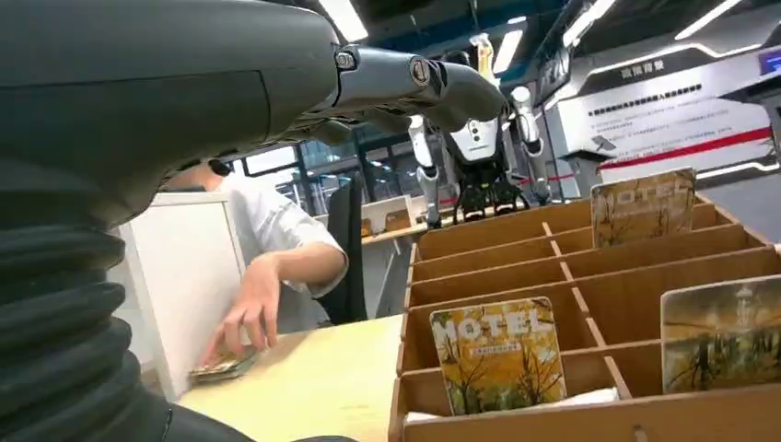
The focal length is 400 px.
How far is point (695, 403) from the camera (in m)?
0.134
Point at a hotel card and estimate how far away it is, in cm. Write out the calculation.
Location: (498, 354)
Edges: (440, 365), (558, 346)
Size in pixels = √((558 − 440)² + (365 − 346)²) = 120 px
Real size ≈ 5.2 cm
Depth = focal length × real size / size in pixels = 400 × 5.2 / 120 = 17.3 cm
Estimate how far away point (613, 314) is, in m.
0.208
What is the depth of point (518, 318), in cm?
16.9
